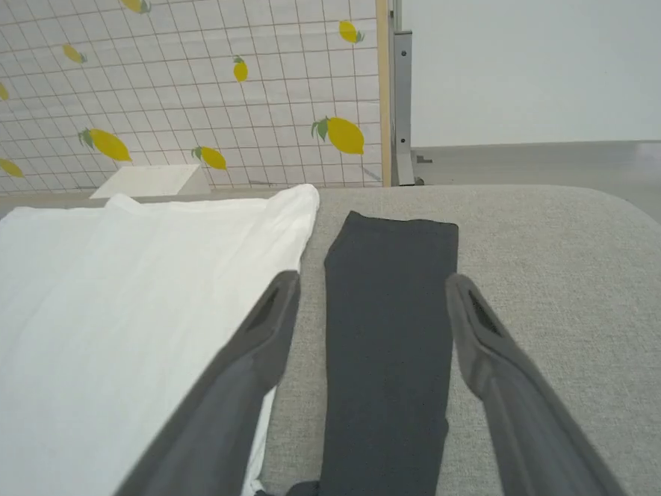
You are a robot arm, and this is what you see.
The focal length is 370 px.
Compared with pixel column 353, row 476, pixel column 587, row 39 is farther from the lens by 55.8 cm.
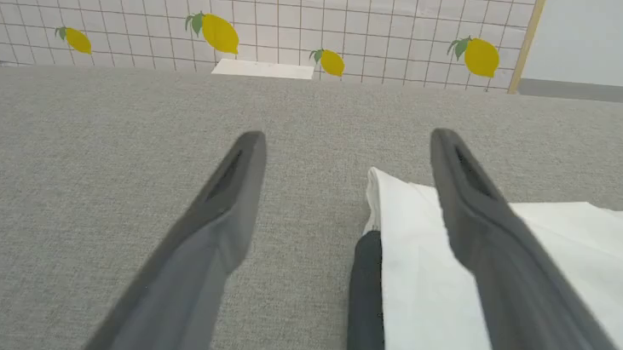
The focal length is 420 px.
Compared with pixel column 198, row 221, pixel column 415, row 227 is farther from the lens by 17.4 cm.
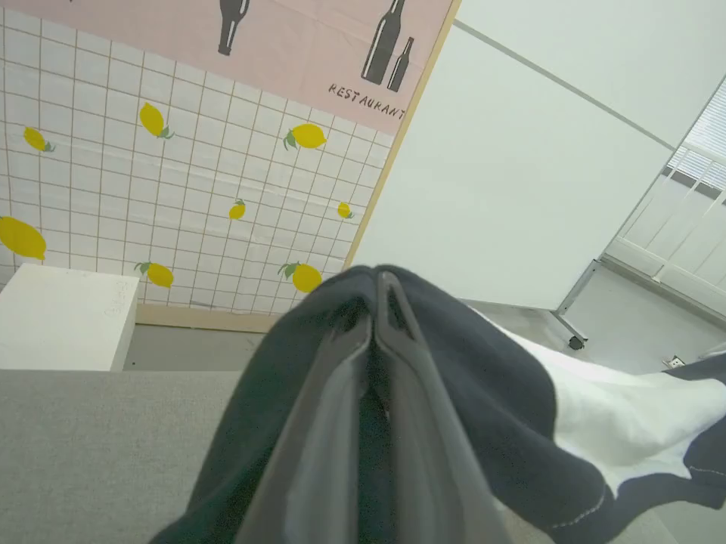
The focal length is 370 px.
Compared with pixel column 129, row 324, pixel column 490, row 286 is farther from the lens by 65.8 cm.
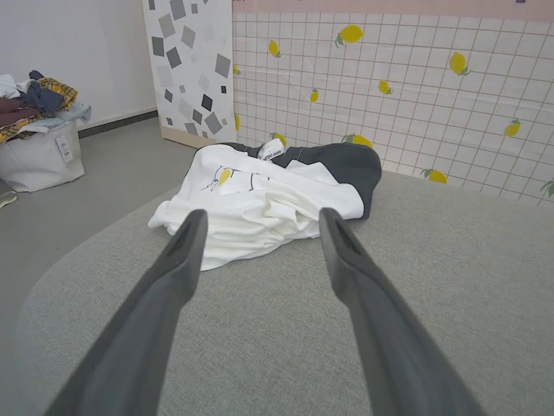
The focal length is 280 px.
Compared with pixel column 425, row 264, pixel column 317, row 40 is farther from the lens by 59.8 cm.
